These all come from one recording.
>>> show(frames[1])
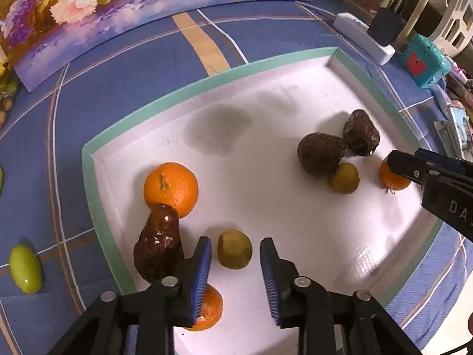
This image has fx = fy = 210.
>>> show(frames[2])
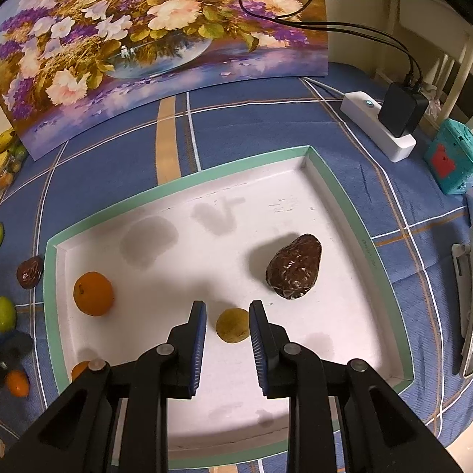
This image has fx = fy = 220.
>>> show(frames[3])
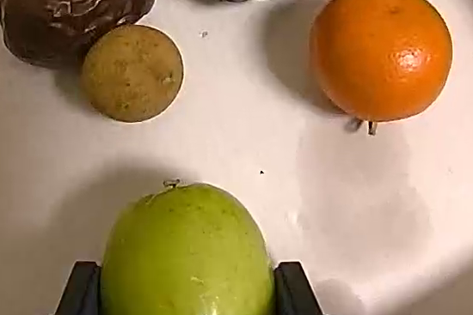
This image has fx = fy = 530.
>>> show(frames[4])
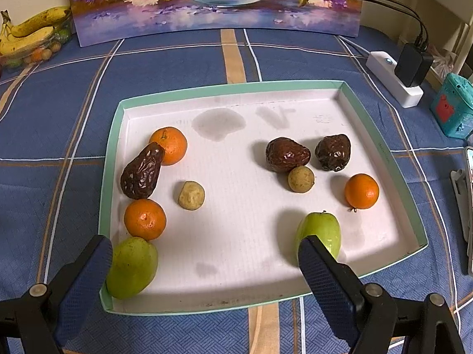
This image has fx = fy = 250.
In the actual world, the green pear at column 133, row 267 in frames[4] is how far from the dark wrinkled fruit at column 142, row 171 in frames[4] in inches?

3.3

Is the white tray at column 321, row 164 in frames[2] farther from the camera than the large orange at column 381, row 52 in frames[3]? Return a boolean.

True

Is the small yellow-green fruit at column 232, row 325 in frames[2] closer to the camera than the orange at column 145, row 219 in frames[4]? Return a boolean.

True

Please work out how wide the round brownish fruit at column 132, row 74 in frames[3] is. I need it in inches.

1.0

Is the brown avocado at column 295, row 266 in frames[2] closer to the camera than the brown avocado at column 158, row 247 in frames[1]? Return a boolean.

False

